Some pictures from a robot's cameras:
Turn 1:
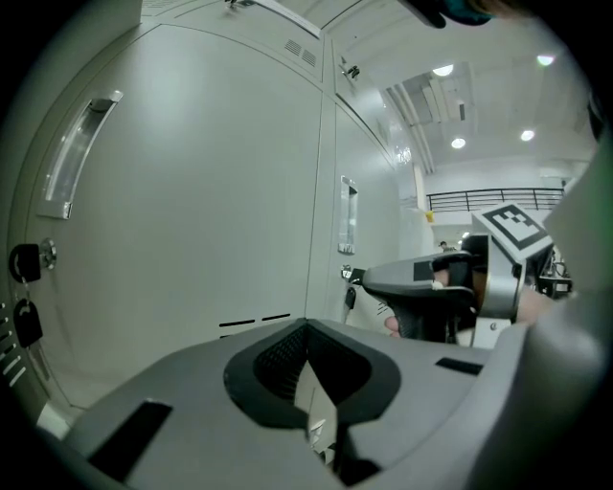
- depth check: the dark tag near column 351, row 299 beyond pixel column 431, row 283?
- Yes
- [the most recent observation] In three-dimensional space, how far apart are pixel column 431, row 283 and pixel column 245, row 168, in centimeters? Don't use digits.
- Seventeen centimetres
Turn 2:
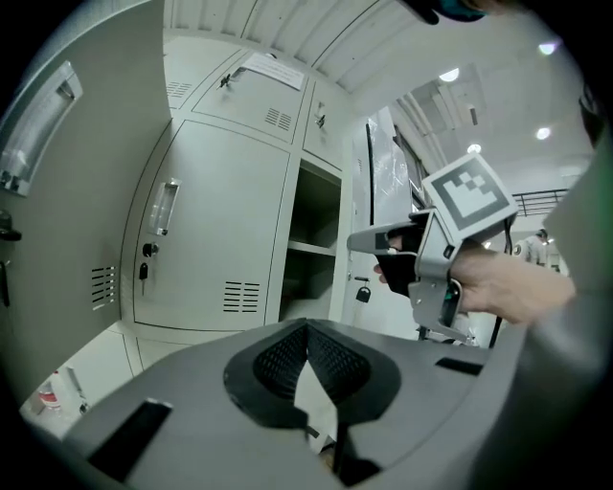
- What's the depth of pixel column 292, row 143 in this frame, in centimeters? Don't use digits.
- Thirty-three centimetres
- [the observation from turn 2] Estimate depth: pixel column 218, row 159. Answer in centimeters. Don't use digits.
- Twenty-four centimetres
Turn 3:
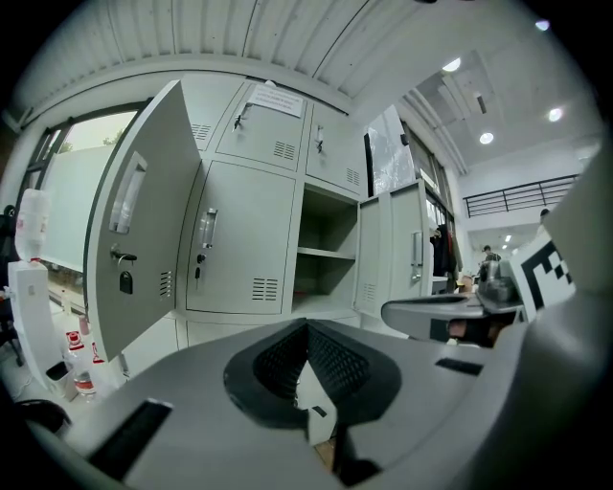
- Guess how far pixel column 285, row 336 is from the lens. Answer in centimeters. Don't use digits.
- Eight centimetres
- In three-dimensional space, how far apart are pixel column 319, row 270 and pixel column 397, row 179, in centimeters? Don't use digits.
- Seventy-four centimetres
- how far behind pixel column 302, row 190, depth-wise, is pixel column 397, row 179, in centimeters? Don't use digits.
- Twenty-nine centimetres
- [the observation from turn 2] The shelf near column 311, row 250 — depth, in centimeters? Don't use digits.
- Thirty-eight centimetres
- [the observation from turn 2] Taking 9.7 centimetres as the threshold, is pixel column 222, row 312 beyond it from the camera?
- Yes
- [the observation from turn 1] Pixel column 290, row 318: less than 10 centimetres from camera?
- No
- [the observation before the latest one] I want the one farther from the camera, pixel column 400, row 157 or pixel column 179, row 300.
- Pixel column 400, row 157
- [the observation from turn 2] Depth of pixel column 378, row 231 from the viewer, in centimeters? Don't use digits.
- Sixteen centimetres
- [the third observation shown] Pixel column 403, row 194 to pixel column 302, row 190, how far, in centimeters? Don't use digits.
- Thirty-two centimetres
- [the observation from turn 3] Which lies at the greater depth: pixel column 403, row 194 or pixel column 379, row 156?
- Pixel column 379, row 156
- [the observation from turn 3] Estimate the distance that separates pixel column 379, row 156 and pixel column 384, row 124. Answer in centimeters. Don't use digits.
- One hundred seventy-two centimetres
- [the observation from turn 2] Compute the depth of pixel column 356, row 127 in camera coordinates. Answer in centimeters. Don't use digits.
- Forty-nine centimetres
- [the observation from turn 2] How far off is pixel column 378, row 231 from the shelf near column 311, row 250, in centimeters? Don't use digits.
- Twenty-four centimetres
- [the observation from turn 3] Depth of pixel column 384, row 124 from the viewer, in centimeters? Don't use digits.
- One hundred fifty-seven centimetres
